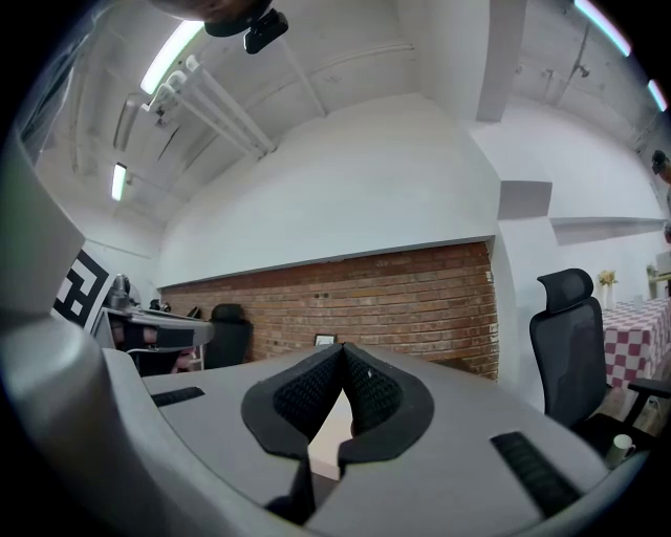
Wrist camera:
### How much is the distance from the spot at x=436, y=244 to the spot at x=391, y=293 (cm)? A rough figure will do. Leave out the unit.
38

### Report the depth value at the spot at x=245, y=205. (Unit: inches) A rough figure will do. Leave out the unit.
54

